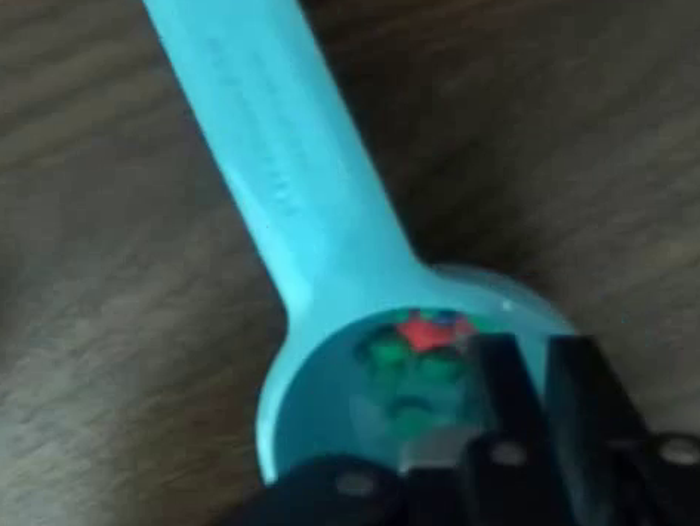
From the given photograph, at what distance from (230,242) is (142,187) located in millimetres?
19

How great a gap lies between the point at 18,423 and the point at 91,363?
0.070 feet

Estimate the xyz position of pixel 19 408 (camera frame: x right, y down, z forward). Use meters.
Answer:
(-0.066, 0.029, 0.217)

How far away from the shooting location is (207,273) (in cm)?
20.3

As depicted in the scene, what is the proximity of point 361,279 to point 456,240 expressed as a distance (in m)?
0.040

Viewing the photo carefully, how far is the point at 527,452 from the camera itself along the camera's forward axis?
0.417 feet

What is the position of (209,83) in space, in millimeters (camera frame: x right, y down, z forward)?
(-21, -27, 164)

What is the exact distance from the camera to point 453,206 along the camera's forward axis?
198mm

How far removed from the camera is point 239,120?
0.539 feet

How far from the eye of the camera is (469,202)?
0.648 feet

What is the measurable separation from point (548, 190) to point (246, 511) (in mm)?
102

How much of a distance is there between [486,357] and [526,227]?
0.046 meters

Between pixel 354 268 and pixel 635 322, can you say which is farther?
pixel 635 322

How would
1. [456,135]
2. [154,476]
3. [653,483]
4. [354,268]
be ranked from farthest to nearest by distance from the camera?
[154,476] → [456,135] → [354,268] → [653,483]

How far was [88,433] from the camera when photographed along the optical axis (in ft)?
0.723

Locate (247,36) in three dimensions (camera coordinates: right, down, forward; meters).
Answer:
(-0.015, -0.034, 0.162)

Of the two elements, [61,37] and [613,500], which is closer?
[613,500]

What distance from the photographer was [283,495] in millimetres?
118

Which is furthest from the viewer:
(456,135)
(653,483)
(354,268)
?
(456,135)

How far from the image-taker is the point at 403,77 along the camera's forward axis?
185 mm

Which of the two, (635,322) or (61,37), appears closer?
(61,37)

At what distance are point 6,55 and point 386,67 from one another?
0.210 ft

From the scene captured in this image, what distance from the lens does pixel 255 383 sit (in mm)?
215
